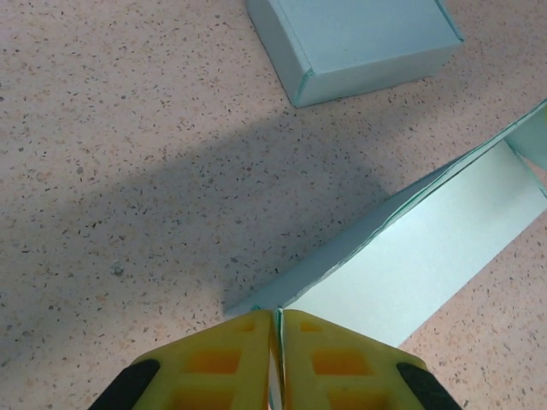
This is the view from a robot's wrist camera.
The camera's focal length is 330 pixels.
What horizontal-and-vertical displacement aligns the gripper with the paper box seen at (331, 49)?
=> Adjust 1.5 inches to the right and 2.5 inches up.
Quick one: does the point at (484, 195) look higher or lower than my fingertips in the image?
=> In the image, the point at (484, 195) appears higher than the fingertips.
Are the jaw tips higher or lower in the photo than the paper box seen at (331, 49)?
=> The jaw tips are lower in the photo.
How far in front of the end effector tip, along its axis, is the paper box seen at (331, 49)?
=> Around 7.9 inches forward.
